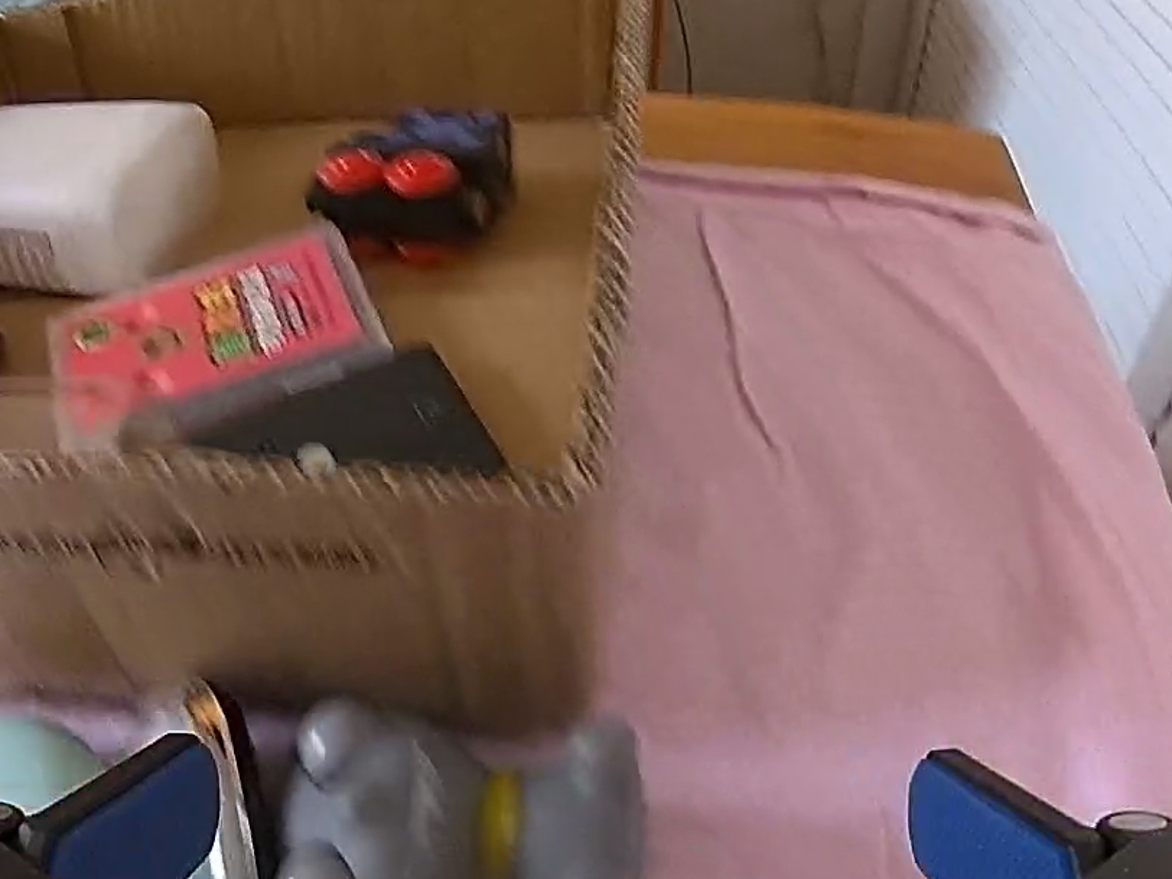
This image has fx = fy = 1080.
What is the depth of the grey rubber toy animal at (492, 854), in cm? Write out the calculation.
True size: about 6.2 cm
Endpoints: (280, 854), (643, 854)
Apparent size = 643 - 280 = 363 px
Depth = focal length * true size / apparent size = 1080 * 6.2 / 363 = 18.4 cm
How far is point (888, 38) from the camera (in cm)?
120.7
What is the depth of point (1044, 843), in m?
0.095
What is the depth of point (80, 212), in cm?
27.3
